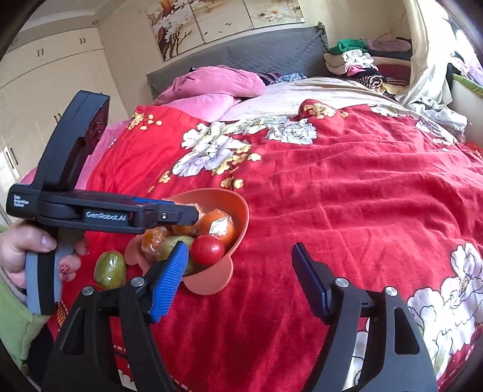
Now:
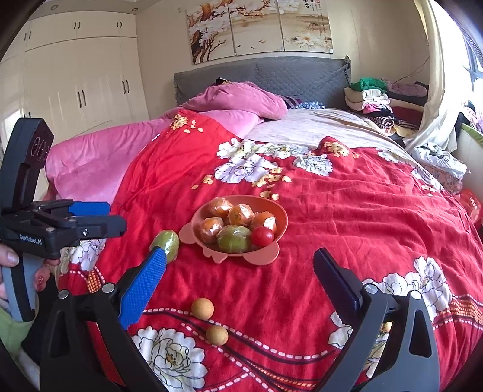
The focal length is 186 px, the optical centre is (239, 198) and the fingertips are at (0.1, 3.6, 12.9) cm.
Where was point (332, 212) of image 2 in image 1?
[318, 192]
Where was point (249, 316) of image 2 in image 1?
[194, 367]
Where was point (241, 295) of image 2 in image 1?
[183, 338]
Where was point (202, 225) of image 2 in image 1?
[142, 240]
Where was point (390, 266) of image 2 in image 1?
[418, 275]
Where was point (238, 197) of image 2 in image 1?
[190, 193]
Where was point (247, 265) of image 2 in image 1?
[191, 294]
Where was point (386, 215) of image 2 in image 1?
[400, 185]
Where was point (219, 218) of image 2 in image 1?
[161, 228]
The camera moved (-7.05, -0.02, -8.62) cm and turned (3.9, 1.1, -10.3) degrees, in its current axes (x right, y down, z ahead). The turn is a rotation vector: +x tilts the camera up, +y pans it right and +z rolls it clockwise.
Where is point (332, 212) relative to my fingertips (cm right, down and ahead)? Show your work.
In image 1: (318, 192)
Lens distortion: too large to triangulate
Depth ≈ 27.5 cm
Right of the camera ≈ 15.1 cm
Down from the camera ≈ 2.2 cm
Offset = (right, down, depth) - fingertips = (15.1, 2.2, 27.5) - (0.1, 3.6, 12.9) = (15.0, -1.4, 14.6) cm
Between the fingers? no
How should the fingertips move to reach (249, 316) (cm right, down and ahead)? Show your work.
In image 1: (194, 367)
Lens distortion: too large to triangulate
Depth ≈ 17.1 cm
Right of the camera ≈ 1.1 cm
Down from the camera ≈ 12.7 cm
Offset = (right, down, depth) - fingertips = (1.1, 12.7, 17.1) - (0.1, 3.6, 12.9) = (1.0, 9.1, 4.2) cm
Between the fingers? no
